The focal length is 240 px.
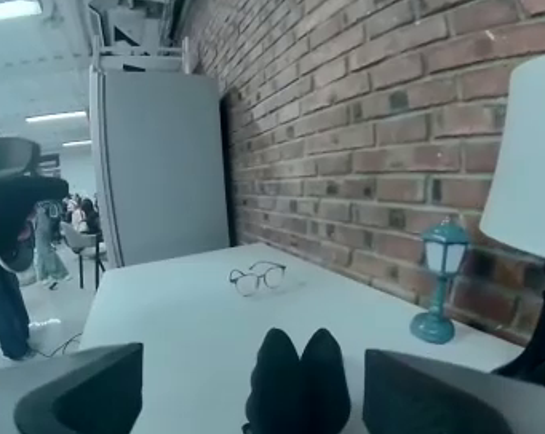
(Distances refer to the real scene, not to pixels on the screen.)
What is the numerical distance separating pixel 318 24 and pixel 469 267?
2.156 ft

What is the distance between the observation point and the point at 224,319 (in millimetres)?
421

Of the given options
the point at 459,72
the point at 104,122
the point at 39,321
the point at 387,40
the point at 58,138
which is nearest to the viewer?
the point at 459,72

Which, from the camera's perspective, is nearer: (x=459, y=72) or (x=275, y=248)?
(x=459, y=72)

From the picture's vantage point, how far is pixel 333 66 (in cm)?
54.1

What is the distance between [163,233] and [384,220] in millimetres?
829

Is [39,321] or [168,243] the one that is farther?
[39,321]

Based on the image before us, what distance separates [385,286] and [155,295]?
530mm

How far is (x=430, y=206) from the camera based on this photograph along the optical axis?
0.40 m

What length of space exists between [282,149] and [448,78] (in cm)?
52.0

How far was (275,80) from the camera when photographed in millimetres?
754

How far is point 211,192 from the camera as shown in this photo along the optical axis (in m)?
1.04

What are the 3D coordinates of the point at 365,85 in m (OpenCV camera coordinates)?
(0.201, -0.284, 0.477)

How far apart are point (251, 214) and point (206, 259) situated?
1.024 ft

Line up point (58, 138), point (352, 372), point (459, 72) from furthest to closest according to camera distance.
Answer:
point (58, 138) > point (459, 72) > point (352, 372)

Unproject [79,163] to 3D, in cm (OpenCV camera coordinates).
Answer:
(-341.3, -100.5, 352.2)

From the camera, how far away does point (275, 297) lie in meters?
0.51

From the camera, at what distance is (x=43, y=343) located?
4.222 ft

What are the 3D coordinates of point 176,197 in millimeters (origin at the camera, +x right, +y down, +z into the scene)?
(-398, -87, 960)

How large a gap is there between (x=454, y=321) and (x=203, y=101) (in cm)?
111.5

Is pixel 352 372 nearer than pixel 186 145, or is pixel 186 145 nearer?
pixel 352 372

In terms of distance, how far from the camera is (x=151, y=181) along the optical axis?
899 millimetres

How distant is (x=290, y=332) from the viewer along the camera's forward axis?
1.243 feet
